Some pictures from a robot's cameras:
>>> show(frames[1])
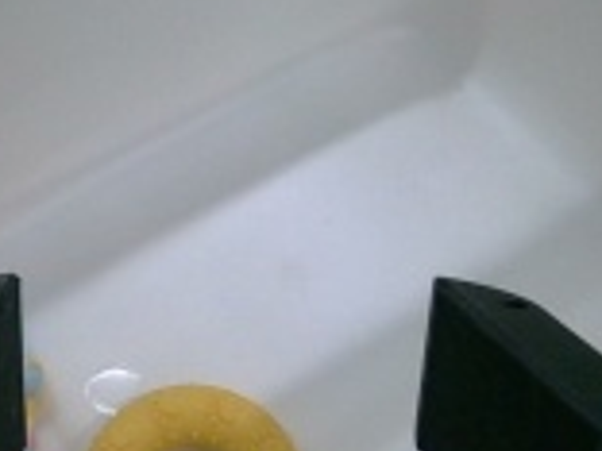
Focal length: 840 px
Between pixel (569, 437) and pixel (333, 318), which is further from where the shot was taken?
pixel (333, 318)
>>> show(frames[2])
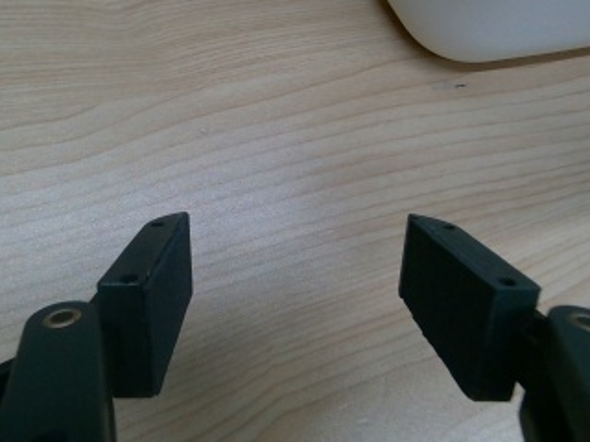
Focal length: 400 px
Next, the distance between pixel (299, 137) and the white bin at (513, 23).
about 9.8 centimeters
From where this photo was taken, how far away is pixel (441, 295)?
about 8.7 centimeters
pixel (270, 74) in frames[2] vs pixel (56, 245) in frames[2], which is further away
pixel (270, 74) in frames[2]
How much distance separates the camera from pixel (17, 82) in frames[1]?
about 26.8 centimeters
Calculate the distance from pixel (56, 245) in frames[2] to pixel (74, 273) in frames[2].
about 1.1 centimeters
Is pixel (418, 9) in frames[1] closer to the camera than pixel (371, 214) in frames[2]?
no
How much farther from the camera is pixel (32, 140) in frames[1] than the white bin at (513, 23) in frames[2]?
12.2 centimeters
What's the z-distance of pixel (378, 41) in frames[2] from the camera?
about 18.7 centimeters
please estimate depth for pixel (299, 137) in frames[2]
about 15.6 centimeters
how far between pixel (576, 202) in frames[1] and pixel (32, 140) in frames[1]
about 20.6 centimeters
